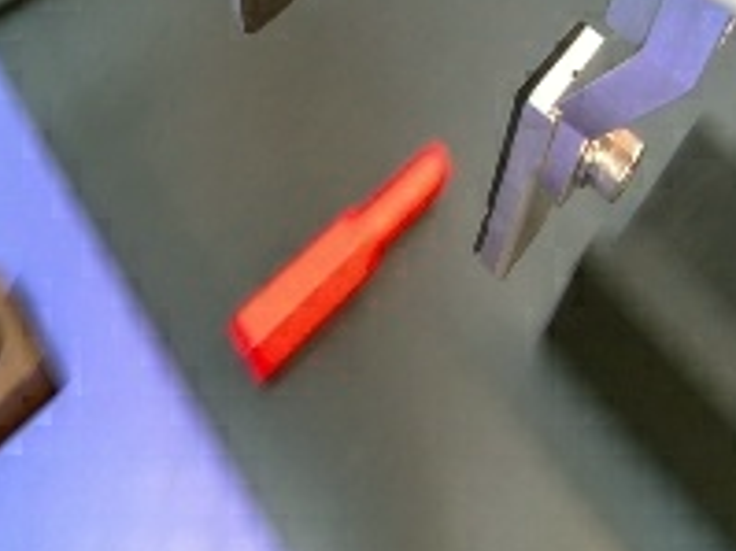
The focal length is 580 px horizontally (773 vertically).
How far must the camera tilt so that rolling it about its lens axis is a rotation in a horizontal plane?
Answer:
30 degrees
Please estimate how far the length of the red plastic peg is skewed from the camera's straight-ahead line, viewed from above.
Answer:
41 degrees
